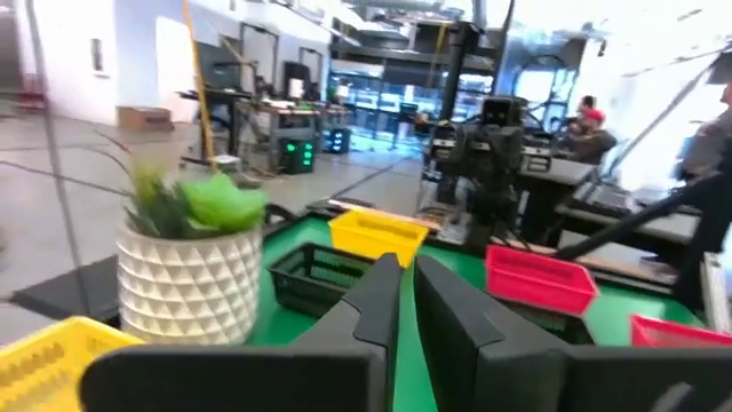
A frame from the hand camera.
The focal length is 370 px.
The black basket at x=328, y=274 sideways from the fingers: how far? Answer in a sentence.
Centering the tool tip on the black basket at x=328, y=274 calls for a sideways translation of 7 centimetres to the left.
Report the black basket at x=328, y=274's offset above or below the gripper's aim line in the gripper's frame. Answer in a sentence.
In the eye-in-hand camera, the up/down gap between the gripper's aim and the black basket at x=328, y=274 is 22 centimetres down.
What is the depth gap between the gripper fingertips and the black basket at x=328, y=274, along the approach direction only? Answer in a sentence.
Counting only the direction the gripper points, the black basket at x=328, y=274 is ahead of the jaw tips by 38 centimetres.
